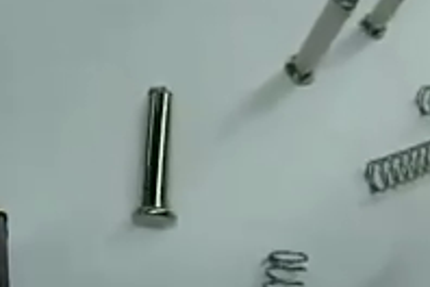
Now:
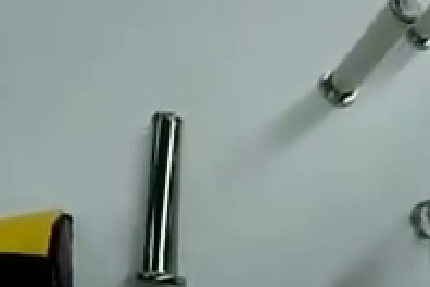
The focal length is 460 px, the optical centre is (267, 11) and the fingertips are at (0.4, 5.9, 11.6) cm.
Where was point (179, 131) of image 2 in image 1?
[170, 102]
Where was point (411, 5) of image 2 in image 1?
out of view
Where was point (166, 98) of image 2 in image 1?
[158, 80]
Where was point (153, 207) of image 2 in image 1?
[150, 162]
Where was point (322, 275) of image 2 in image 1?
[286, 219]
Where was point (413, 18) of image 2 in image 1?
[354, 7]
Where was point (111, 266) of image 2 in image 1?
[112, 212]
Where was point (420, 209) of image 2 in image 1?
[372, 166]
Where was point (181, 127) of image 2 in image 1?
[171, 99]
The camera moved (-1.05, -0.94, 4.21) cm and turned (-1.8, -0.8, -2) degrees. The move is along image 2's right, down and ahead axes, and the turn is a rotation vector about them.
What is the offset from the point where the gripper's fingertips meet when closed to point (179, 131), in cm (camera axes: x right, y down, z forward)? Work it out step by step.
Match in image 1: (170, 102)
Lens distortion: small
Without the rotation = (170, 102) rotated by (1.8, 0.8, 2) degrees = (174, 84)
Shift in y = 84 - 131 = -47 px
Pixels from centre = 84 - 11 = 73 px
Depth = (focal length × move down - pixels from centre × move ahead) / shift = (460 × (-0.94) - 73 × 4.21) / (-47) = (-432.4 - 307.33) / (-47) = -739.73 / (-47) = 15.7 cm
Right of the camera ≈ -3.1 cm
Down from the camera ≈ 4.3 cm
Offset = (right, down, depth) - fingertips = (-3.1, 4.3, 15.7) - (0.4, 5.9, 11.6) = (-3.5, -1.6, 4.1) cm
Between the fingers? no
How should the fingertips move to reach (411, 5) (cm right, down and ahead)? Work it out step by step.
Match in image 1: out of view, so can't triangulate
Estimated depth ≈ 15.1 cm
Right of the camera ≈ 4.9 cm
Down from the camera ≈ -0.2 cm
Offset = (right, down, depth) - fingertips = (4.9, -0.2, 15.1) - (0.4, 5.9, 11.6) = (4.5, -6.1, 3.5) cm
Between the fingers? no
